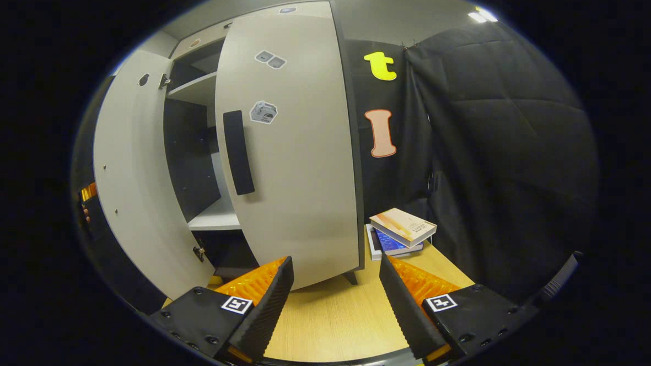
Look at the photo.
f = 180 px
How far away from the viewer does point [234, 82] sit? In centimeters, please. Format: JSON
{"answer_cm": 22.7}
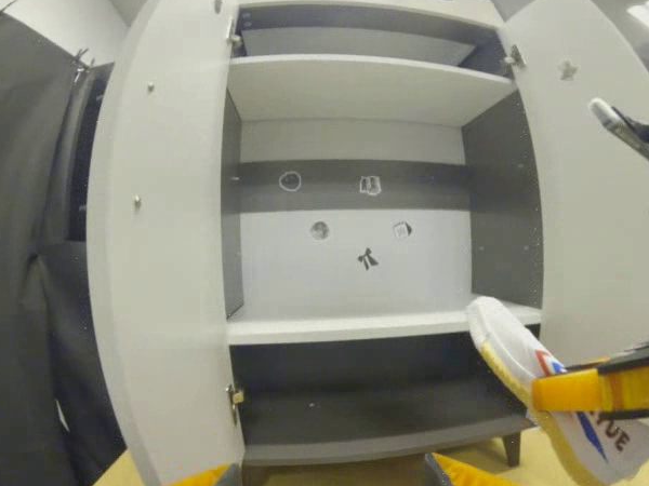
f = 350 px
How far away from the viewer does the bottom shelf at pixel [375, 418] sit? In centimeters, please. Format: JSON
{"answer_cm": 48.7}
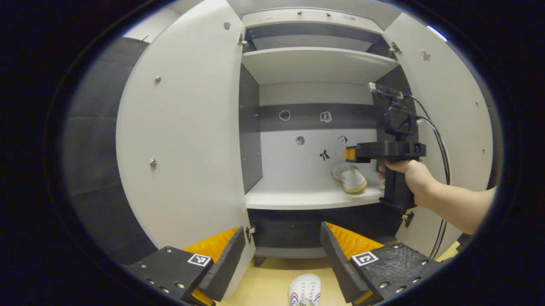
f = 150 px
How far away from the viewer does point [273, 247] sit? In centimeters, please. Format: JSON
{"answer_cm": 37.2}
